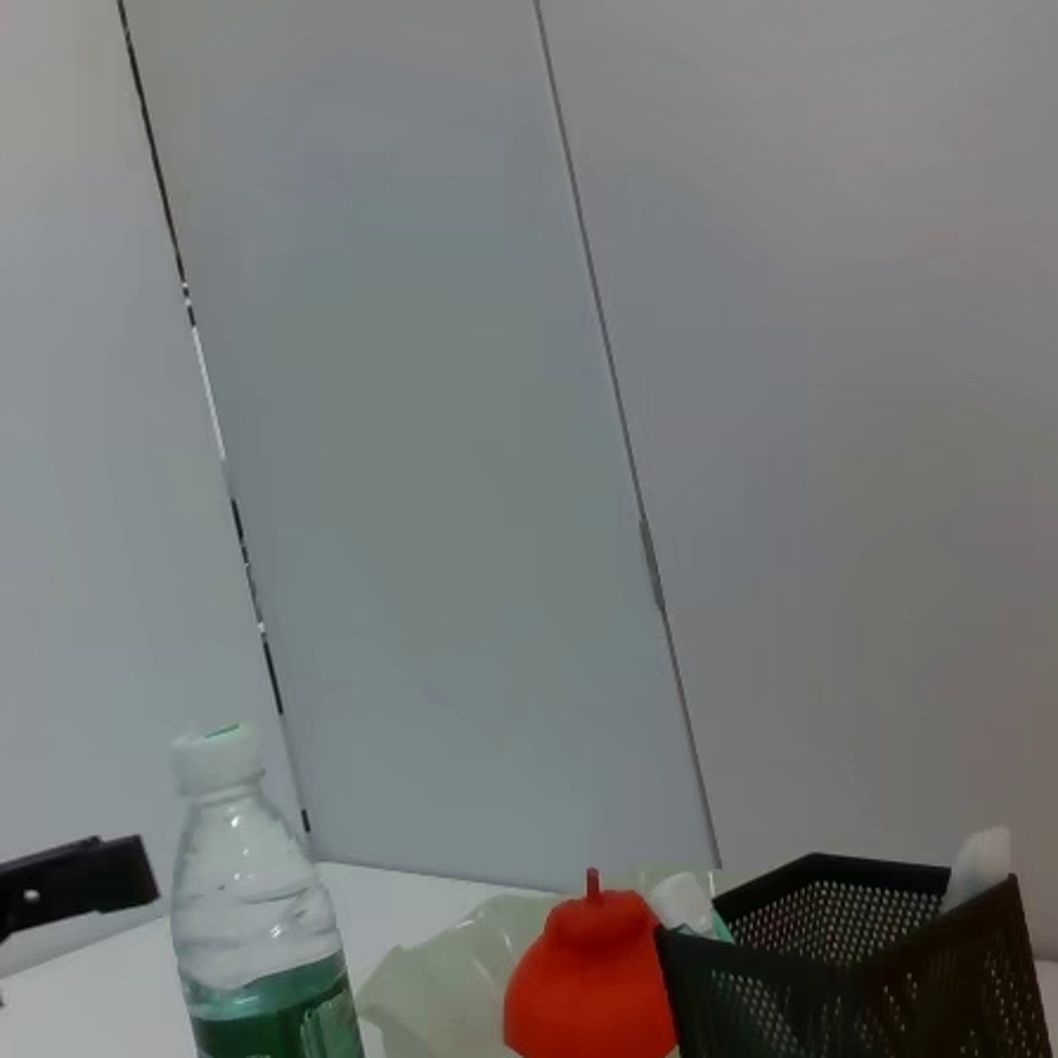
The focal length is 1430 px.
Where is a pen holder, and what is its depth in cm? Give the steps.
Pixel: (860, 1011)
Edges: (671, 995), (1037, 995)
Apparent size = 1037 − 671 = 366 px
Real size ≈ 9.9 cm
Depth = focal length × real size ÷ apparent size = 1430 × 9.9 ÷ 366 = 38.7 cm
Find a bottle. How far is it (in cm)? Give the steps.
Pixel: (254, 924)
Edges: (175, 955), (335, 921)
Apparent size = √((335 − 175)² + (955 − 921)²) = 164 px
Real size ≈ 5.9 cm
Depth = focal length × real size ÷ apparent size = 1430 × 5.9 ÷ 164 = 51.4 cm
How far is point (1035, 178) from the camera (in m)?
0.545
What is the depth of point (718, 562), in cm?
70.6
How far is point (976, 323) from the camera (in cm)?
57.6
